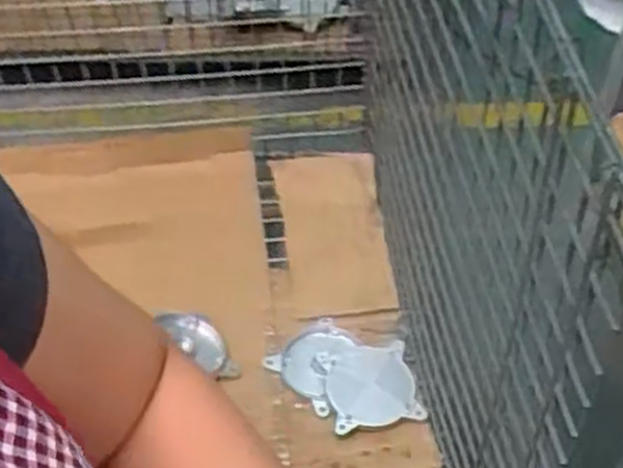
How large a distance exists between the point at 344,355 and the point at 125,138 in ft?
2.029

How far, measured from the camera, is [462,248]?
0.995 metres

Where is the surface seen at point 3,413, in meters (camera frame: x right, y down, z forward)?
(-0.090, 0.053, 0.237)

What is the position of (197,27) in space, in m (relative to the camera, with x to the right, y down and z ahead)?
(-0.199, -0.360, 1.535)

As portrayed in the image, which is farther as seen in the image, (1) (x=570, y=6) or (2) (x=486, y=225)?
(2) (x=486, y=225)

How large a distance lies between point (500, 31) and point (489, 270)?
10.36 inches

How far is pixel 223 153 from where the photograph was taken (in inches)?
61.41

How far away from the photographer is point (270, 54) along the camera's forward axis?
1575 mm

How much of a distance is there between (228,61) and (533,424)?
3.303 ft

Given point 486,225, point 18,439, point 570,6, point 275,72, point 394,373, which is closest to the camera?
point 18,439

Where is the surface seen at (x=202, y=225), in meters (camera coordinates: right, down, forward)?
(-0.194, -0.011, 1.502)

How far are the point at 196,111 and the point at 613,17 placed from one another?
0.938m

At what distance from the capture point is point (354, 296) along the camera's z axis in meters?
1.551

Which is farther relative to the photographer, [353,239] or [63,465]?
[353,239]

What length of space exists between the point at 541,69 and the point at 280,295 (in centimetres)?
82.9

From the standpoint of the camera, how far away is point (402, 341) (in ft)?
4.245

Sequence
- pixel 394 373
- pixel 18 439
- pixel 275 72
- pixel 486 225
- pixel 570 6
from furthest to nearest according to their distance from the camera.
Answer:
pixel 275 72
pixel 394 373
pixel 486 225
pixel 570 6
pixel 18 439

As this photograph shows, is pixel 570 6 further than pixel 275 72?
No

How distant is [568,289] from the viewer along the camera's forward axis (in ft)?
2.100

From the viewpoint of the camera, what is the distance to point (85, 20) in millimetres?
1521

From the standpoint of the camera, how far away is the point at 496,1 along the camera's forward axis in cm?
71.0

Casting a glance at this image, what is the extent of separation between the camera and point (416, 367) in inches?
51.06

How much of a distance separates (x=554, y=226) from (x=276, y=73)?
0.950 meters
